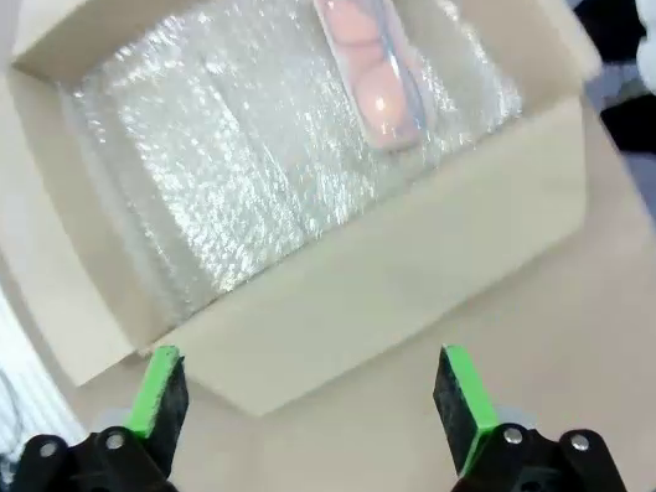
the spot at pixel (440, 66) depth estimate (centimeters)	35
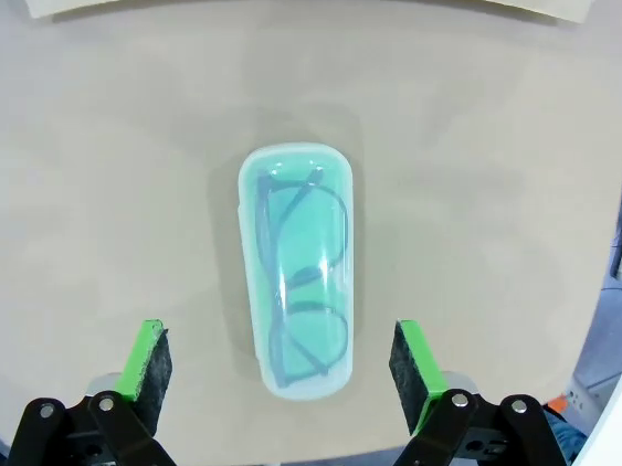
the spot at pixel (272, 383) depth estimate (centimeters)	24
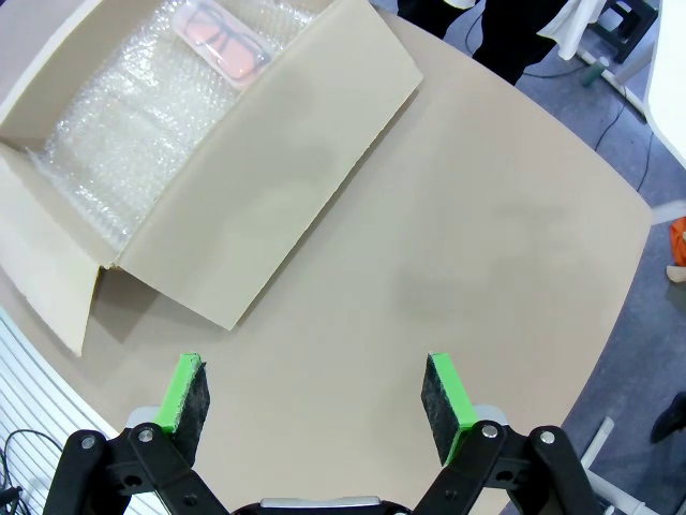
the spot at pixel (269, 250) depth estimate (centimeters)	35
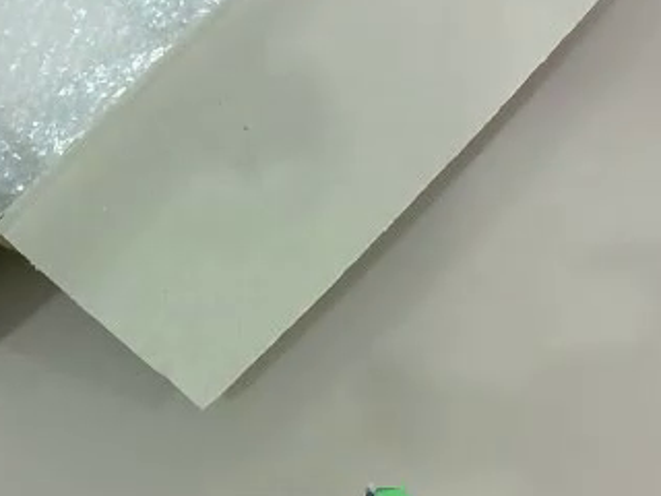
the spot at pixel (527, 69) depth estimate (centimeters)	38
